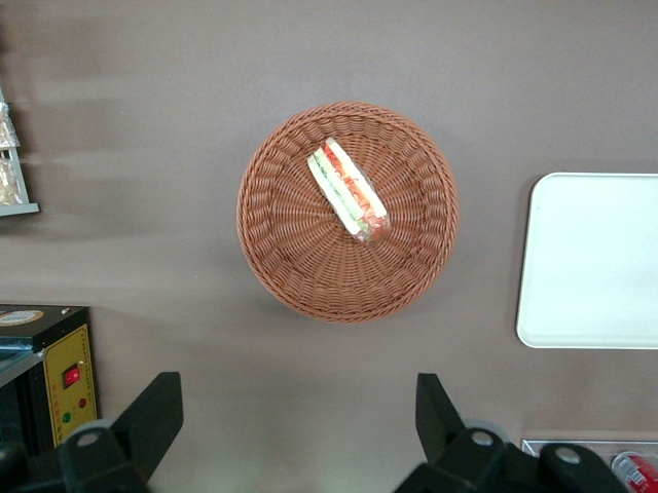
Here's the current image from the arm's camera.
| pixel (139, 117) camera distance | 0.560 metres |
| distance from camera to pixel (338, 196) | 0.480 metres |
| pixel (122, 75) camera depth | 0.549 metres |
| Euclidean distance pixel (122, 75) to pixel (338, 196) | 0.354 metres |
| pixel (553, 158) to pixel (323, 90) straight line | 0.341 metres |
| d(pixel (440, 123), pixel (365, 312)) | 0.286 metres |
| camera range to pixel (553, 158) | 0.566 metres |
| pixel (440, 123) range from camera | 0.558 metres |
